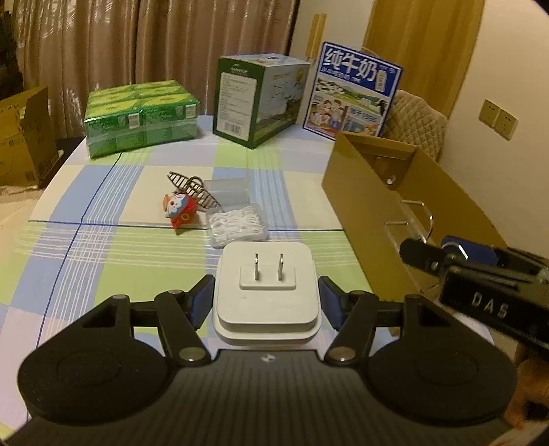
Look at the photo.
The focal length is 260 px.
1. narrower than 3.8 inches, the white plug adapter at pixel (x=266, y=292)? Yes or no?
Yes
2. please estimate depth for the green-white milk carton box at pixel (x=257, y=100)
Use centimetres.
Approx. 49.8 centimetres
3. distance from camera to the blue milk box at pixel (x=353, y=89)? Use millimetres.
Approx. 588 millimetres
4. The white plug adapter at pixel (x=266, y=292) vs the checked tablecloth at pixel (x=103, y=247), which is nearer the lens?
The white plug adapter
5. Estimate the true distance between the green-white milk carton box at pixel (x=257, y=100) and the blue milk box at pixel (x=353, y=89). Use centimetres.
Approx. 27.9 centimetres
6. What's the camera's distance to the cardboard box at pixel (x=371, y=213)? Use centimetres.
Approx. 34.4 centimetres
